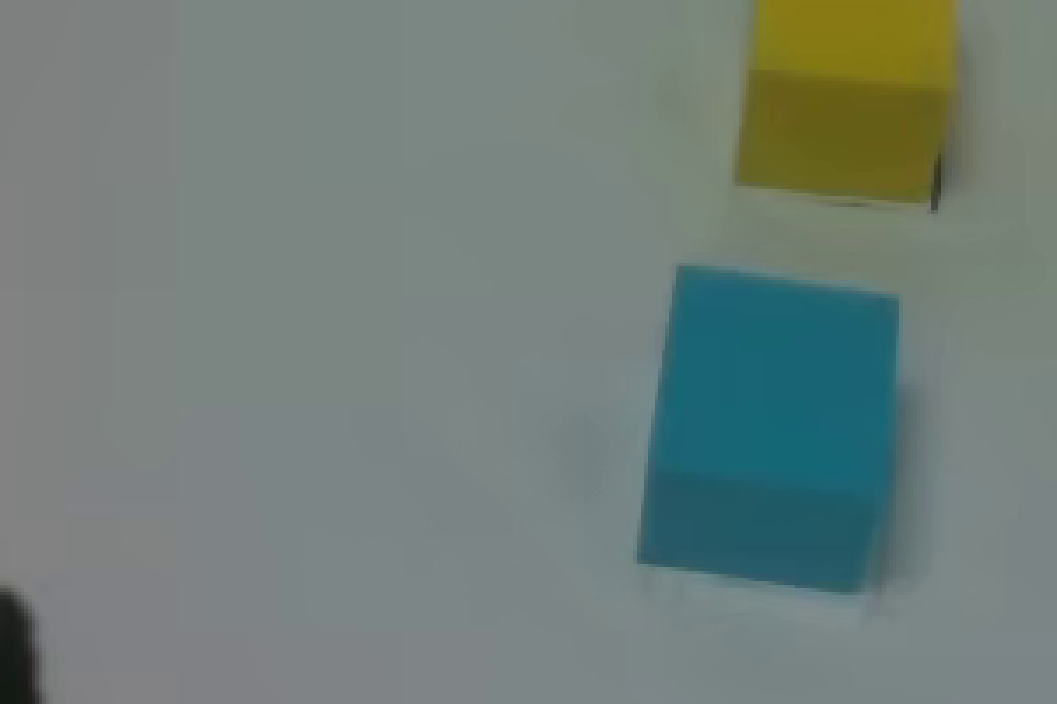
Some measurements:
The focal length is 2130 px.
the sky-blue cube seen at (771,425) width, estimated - 4.0 cm.
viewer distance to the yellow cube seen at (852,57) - 41.2 cm.
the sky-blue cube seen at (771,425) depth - 36.3 cm.
